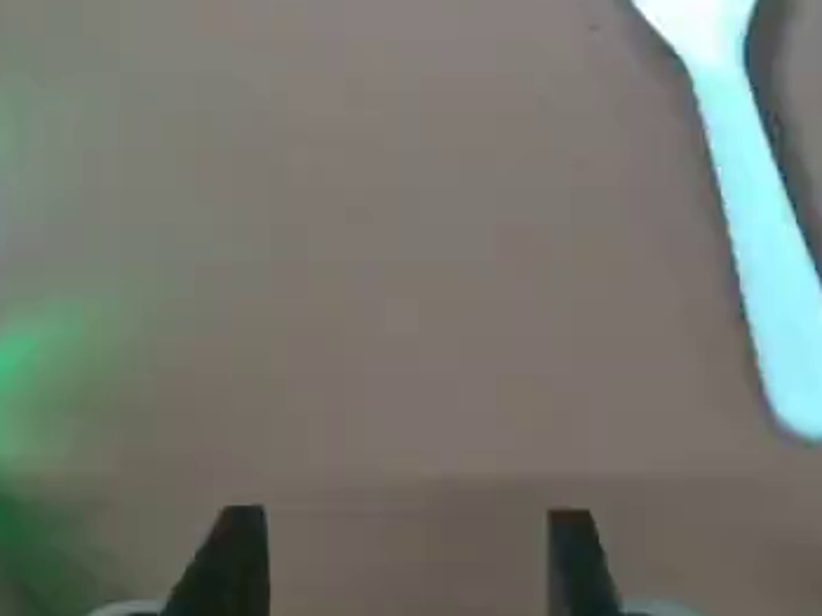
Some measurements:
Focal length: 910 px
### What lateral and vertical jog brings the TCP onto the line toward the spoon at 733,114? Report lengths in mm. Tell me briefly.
Approximately 72 millimetres right and 74 millimetres up.

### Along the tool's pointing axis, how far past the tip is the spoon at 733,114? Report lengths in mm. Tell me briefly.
About 66 millimetres along the axis.

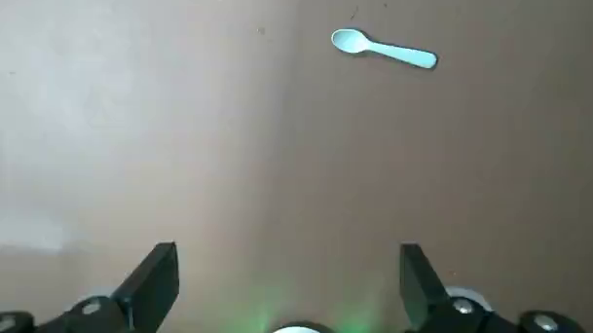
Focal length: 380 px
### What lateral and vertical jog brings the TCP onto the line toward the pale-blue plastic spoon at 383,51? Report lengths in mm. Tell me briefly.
Approximately 110 millimetres right and 104 millimetres up.

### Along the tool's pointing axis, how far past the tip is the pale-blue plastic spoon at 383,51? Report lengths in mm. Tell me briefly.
About 415 millimetres along the axis.

